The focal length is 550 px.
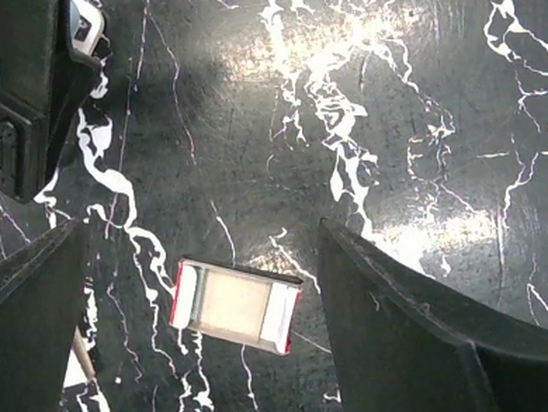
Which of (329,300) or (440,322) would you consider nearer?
(440,322)

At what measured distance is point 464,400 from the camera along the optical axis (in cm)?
7.1

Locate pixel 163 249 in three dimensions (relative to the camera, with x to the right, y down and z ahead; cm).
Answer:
(-6.5, 2.5, 32.2)

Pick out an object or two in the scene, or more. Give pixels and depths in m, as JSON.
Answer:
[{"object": "red-and-white flat box", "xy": [238, 305], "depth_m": 0.321}]

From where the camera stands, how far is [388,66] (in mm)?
296

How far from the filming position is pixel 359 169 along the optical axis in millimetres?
306

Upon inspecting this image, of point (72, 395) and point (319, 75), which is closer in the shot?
point (319, 75)

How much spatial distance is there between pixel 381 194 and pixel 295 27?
10.2 cm

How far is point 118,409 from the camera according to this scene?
341 mm

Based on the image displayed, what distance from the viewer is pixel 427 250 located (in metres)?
0.31

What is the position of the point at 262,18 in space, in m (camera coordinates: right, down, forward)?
(-0.007, -0.103, 0.297)

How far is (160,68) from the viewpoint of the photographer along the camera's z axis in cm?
30.5

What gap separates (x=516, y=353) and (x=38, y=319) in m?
0.08

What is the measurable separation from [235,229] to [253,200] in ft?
0.07

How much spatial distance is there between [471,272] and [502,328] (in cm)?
23.8

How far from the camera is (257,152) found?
1.014ft

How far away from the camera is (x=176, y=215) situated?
31.8cm

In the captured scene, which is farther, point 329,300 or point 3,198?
point 3,198
